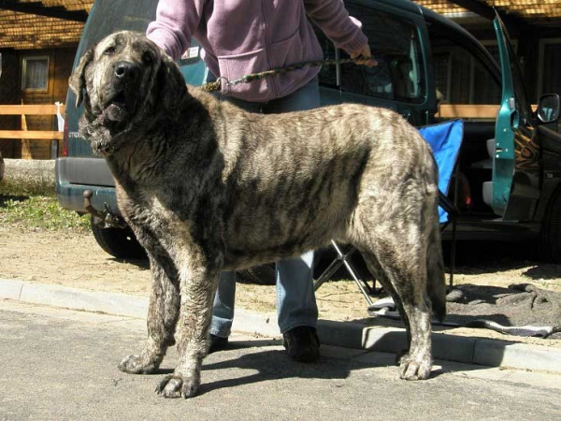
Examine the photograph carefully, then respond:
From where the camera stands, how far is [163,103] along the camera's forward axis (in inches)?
164

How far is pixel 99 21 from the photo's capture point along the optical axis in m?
7.58

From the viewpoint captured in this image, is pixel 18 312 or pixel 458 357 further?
pixel 18 312

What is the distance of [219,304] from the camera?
17.0 ft

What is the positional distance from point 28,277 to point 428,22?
4.45 meters

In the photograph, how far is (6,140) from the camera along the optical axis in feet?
69.6

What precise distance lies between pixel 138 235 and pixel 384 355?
178cm

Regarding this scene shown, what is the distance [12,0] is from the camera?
16.4 meters

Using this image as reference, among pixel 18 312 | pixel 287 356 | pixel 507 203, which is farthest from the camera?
pixel 507 203

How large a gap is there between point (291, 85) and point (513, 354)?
6.62 feet

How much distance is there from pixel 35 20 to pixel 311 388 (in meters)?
17.6

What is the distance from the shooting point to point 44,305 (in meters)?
6.80

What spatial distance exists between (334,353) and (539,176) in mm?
3863

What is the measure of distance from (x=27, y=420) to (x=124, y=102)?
148cm

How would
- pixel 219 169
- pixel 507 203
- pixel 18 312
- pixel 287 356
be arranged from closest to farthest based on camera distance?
1. pixel 219 169
2. pixel 287 356
3. pixel 18 312
4. pixel 507 203

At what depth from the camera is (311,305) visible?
16.8ft

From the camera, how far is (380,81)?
7.75 metres

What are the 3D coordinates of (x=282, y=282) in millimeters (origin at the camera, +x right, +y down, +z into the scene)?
(14, 426, 5156)

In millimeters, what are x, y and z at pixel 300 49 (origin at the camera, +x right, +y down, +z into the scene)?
(119, -955, 5129)

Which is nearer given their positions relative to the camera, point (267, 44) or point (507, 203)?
point (267, 44)

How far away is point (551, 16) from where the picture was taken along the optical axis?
14.1 m

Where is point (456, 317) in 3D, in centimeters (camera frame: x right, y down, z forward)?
(125, 76, 614)

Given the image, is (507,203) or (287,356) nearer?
(287,356)
